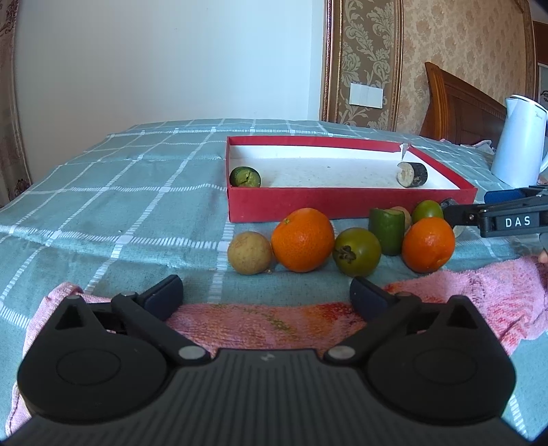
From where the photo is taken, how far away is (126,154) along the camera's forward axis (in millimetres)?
396

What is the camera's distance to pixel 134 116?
31.25 inches

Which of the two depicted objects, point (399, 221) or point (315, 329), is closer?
point (315, 329)

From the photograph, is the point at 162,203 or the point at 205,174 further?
the point at 205,174

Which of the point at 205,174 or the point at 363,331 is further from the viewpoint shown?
the point at 205,174

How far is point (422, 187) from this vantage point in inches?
12.54

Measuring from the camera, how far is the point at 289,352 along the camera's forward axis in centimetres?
6.1

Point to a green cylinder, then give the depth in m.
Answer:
(387, 230), 0.182 m

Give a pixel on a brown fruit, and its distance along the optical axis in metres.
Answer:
(249, 252), 0.157 metres

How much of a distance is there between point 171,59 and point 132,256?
0.84 metres

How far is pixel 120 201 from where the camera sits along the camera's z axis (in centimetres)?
25.2

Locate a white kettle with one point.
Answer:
(520, 151)

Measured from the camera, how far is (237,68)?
0.81 meters

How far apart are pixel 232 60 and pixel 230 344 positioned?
3.053ft

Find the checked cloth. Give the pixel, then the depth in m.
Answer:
(136, 205), 0.246 m

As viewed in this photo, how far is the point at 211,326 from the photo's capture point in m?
0.12

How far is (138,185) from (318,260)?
244 millimetres

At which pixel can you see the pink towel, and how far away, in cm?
(274, 319), 12.2 cm

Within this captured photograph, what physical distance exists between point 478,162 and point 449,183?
430mm

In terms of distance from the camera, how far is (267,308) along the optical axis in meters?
0.13

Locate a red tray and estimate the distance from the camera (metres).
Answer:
(342, 205), 0.223 metres

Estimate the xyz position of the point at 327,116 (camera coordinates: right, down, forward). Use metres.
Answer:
(0.234, -0.383, 0.904)

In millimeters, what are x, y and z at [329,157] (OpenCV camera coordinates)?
(101, -94, 390)
